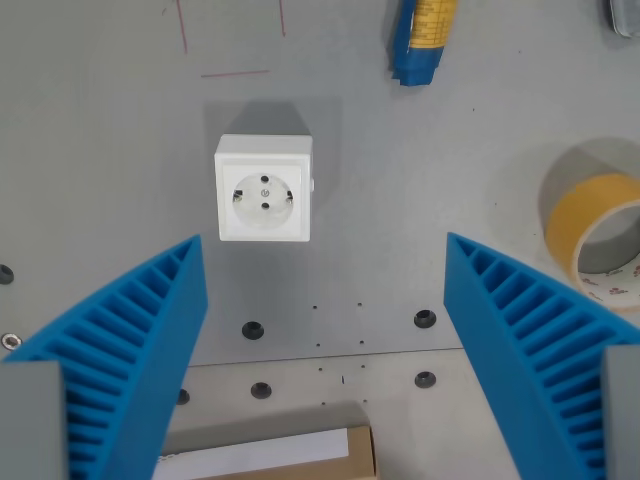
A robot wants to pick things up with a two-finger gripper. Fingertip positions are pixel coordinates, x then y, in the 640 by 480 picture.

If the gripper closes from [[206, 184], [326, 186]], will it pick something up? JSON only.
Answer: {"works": true}

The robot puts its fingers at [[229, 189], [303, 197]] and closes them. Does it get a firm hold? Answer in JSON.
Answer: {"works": false, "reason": "too_narrow"}

